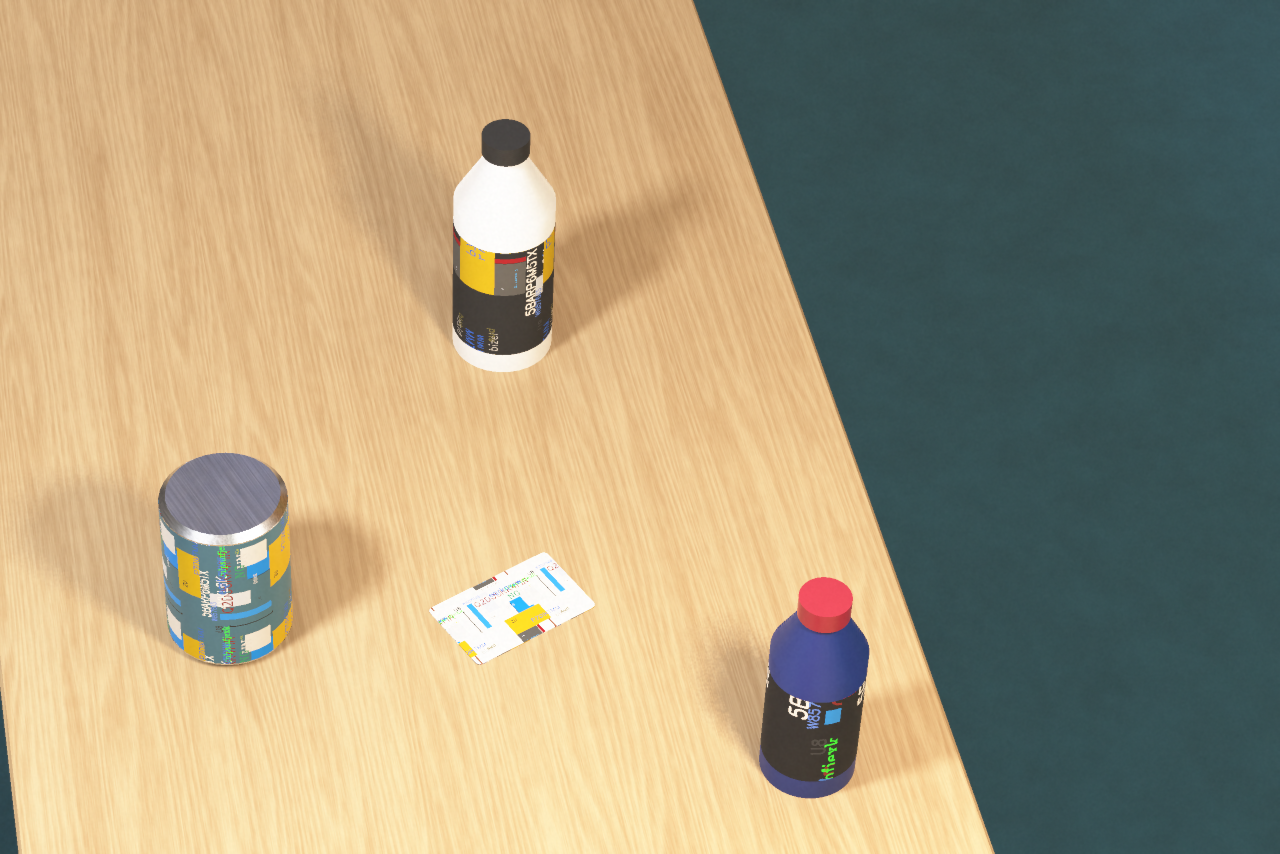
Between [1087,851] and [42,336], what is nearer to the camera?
[42,336]

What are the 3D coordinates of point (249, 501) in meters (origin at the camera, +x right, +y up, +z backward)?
(-0.223, -0.043, -2.047)

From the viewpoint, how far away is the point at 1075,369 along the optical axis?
3.549 meters

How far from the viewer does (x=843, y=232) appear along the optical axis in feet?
12.078

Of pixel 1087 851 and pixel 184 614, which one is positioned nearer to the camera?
pixel 184 614

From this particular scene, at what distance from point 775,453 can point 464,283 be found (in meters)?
0.223

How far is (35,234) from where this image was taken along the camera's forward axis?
7.762 ft

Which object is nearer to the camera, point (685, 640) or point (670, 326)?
point (685, 640)

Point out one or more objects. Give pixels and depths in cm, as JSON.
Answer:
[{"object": "bottle", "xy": [503, 254], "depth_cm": 222.0}, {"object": "can", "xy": [226, 558], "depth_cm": 203.5}]

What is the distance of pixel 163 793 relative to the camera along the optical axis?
2033mm

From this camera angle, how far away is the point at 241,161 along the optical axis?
242.7cm

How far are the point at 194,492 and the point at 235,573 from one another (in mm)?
52

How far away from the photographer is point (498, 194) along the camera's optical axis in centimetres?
220.1

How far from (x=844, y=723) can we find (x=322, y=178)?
62.1 centimetres

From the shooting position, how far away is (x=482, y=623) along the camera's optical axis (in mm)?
2134

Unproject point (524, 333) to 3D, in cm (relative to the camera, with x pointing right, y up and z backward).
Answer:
(-7.3, 5.9, -227.1)

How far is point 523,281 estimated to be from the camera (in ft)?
7.346

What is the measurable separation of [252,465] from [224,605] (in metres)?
0.082
